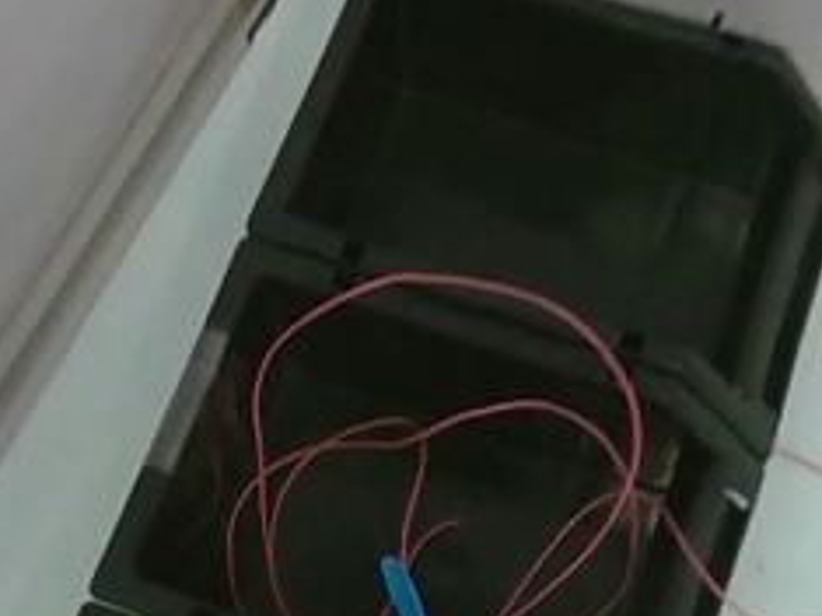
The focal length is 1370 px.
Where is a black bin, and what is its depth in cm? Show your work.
Pixel: (575, 145)
Endpoints: (324, 57), (817, 273)
Size in pixels = sqrt((817 - 324)^2 + (273 - 57)^2) = 538 px
Physical size ≈ 18.1 cm
Distance = focal length * physical size / size in pixels = 1370 * 18.1 / 538 = 46.1 cm
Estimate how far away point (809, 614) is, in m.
0.47
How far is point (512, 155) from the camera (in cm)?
50.7
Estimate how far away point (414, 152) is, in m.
0.50
